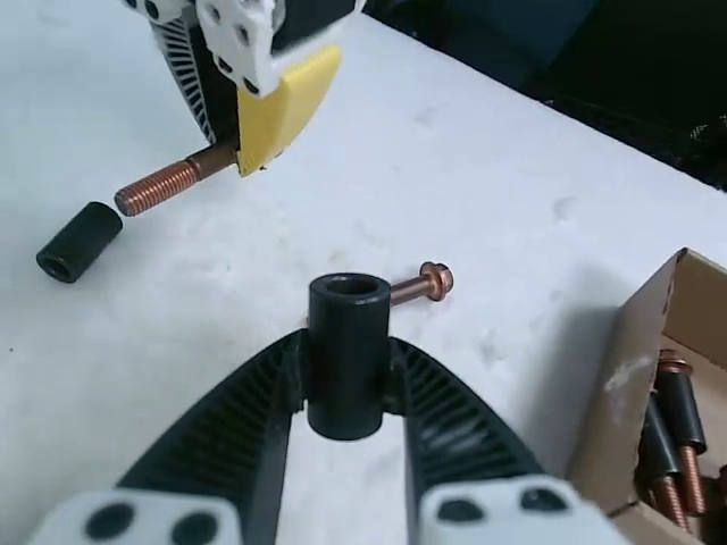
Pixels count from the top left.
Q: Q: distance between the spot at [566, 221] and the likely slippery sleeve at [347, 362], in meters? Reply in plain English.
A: Best guess: 0.236 metres.
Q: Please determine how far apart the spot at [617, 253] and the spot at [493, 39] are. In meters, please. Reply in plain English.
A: About 0.225 metres.
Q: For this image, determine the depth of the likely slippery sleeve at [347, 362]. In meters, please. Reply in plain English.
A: The camera is 0.129 metres from the likely slippery sleeve at [347, 362].
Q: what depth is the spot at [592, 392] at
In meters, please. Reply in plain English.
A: 0.243 metres.
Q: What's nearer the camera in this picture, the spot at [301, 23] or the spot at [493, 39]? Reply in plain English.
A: The spot at [301, 23] sits closer.
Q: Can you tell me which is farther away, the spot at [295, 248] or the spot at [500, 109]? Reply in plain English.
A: The spot at [500, 109] is more distant.
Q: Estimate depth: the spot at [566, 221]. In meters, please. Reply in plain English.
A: The depth is 0.321 metres.
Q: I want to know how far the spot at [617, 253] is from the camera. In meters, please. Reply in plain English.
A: Looks like 0.313 metres.
